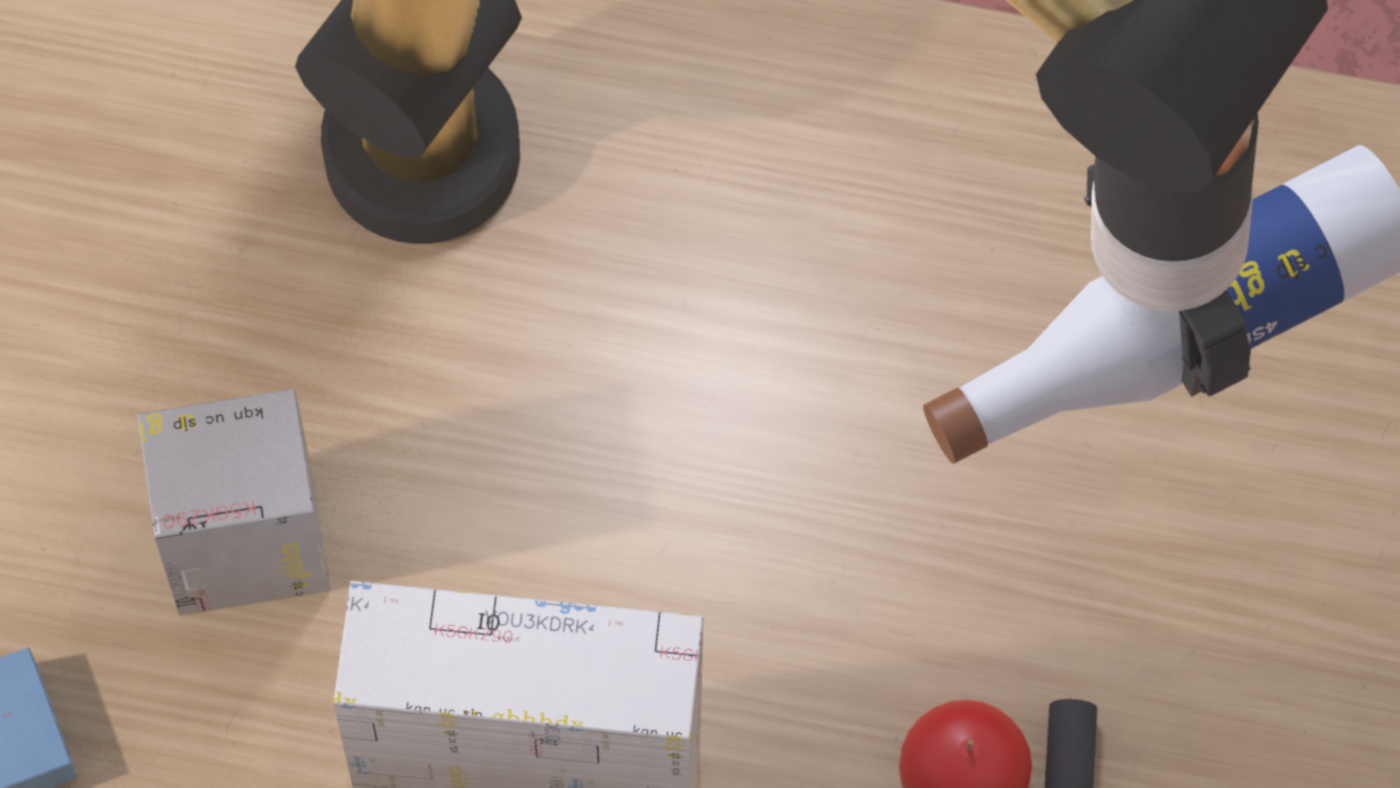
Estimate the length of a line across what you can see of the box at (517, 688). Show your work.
Real size ≈ 17.0 cm
Edges: (336, 684), (701, 693)
Apparent size = √((701 − 336)² + (693 − 684)²) = 365 px
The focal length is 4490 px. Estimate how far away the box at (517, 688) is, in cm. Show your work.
Distance from the camera = focal length × real size / apparent size = 4490 × 17.0 / 365 = 209.1 cm
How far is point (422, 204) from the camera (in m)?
2.379
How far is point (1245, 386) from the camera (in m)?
2.382
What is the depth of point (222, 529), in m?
2.224
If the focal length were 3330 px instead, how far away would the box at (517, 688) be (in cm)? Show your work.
Distance from the camera = focal length × real size / apparent size = 3330 × 17.0 / 365 = 155.1 cm
